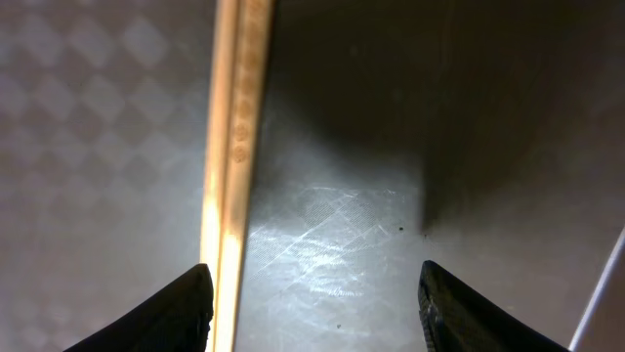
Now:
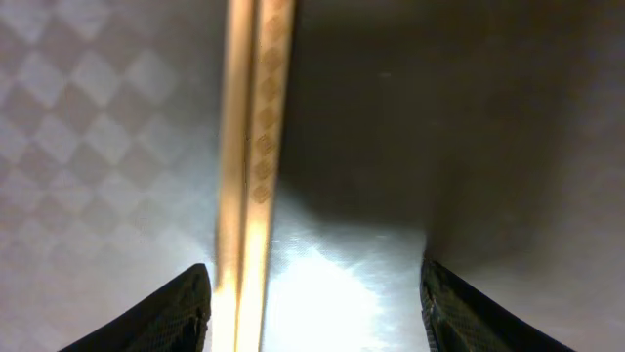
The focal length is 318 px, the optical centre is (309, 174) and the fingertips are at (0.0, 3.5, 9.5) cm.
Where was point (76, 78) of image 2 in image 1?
[74, 42]
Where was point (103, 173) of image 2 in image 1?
[98, 131]
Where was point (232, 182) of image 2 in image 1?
[217, 141]
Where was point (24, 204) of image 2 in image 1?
[25, 157]
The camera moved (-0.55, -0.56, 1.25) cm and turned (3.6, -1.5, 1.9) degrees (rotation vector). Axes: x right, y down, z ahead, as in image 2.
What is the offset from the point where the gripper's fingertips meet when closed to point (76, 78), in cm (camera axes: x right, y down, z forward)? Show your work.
In image 1: (74, 42)
Lens distortion: small, but the point shifts too little to triangulate reliably
Depth ≈ 9.2 cm
Right of the camera = (x - centre x) * depth / focal length = (76 - 309) * 9.2 / 318 = -6.7 cm
Down from the camera = (y - centre y) * depth / focal length = (78 - 174) * 9.2 / 318 = -2.8 cm
Offset = (right, down, depth) - fingertips = (-6.7, -2.8, 9.2) - (0.0, 3.5, 9.5) = (-6.7, -6.3, -0.3) cm
If I closed now, would that point be between the fingertips? no
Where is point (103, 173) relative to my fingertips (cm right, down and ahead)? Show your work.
In image 1: (98, 131)
Lens distortion: small
With the camera's turn undone = (98, 131) rotated by (-3.6, 1.5, -1.9) degrees = (110, 158)
Disparity in y = 158 - 173 = -15 px
Pixels from centre = 158 - 174 = -16 px
Depth = (focal length * move down - pixels from centre * move ahead) / disparity = (318 * (-0.56) - (-16) * 1.25) / (-15) = (-178.08 - (-20)) / (-15) = -158.08 / (-15) = 10.5 cm
Right of the camera = (x - centre x) * depth / focal length = (103 - 309) * 10.5 / 318 = -6.8 cm
Down from the camera = (y - centre y) * depth / focal length = (173 - 174) * 10.5 / 318 = 0.0 cm
Offset = (right, down, depth) - fingertips = (-6.8, 0.0, 10.5) - (0.0, 3.5, 9.5) = (-6.8, -3.5, 1.0) cm
If I closed now, would that point be between the fingertips? no
